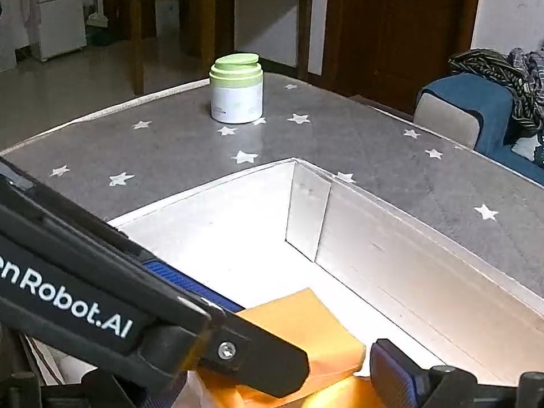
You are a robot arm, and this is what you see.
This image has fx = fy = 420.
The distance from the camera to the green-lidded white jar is 17 inches.
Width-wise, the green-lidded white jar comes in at 2 inches.
